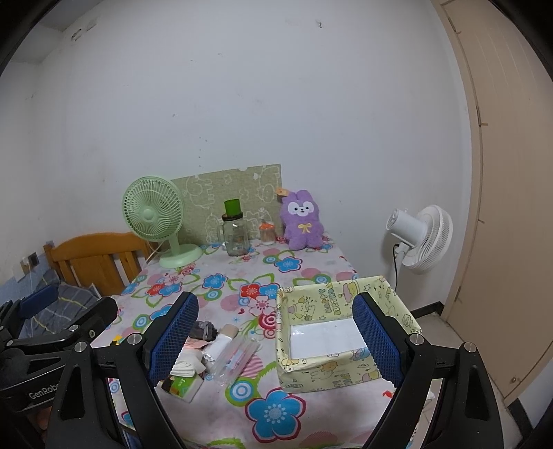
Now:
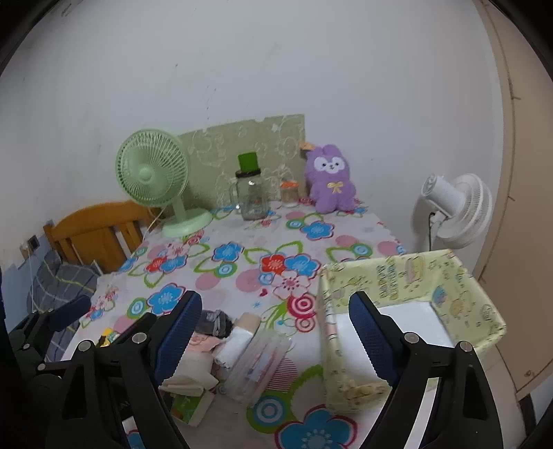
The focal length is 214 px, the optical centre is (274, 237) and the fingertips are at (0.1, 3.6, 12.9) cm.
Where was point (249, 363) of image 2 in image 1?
[228, 357]
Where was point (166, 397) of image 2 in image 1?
[165, 382]
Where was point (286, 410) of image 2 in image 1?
[253, 390]
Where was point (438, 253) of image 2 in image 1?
[372, 278]
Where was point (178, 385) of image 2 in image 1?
[177, 368]
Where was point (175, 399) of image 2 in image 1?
[174, 380]
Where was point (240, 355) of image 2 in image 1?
[222, 352]
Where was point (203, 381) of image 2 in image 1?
[195, 366]
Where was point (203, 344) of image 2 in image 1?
[196, 344]
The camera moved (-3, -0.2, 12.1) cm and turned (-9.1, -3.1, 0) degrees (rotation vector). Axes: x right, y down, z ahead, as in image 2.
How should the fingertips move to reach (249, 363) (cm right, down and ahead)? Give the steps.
Same point in image 1: (228, 357)
Lens distortion: too large to triangulate
Estimated depth ≈ 22.7 cm
Right of the camera ≈ -3.1 cm
Down from the camera ≈ 15.5 cm
Offset = (right, down, depth) - fingertips = (-3.1, 15.5, 22.7) - (0.1, 3.6, 12.9) = (-3.2, 11.9, 9.8) cm
Between the fingers? no
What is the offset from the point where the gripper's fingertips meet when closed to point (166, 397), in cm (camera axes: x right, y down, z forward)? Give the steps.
Same point in image 1: (165, 382)
Lens distortion: too large to triangulate
Estimated depth ≈ 17.1 cm
Right of the camera ≈ -12.7 cm
Down from the camera ≈ 18.7 cm
Offset = (right, down, depth) - fingertips = (-12.7, 18.7, 17.1) - (0.1, 3.6, 12.9) = (-12.8, 15.1, 4.2) cm
Between the fingers? no
